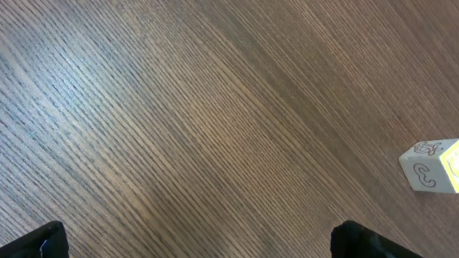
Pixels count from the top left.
[request] Along the approach vector, what's the offset from the TCP to the cube?
[reply] 0.096m.
[request] For the cube, what's the left/right correction for the gripper?
[reply] Right: 0.166m.
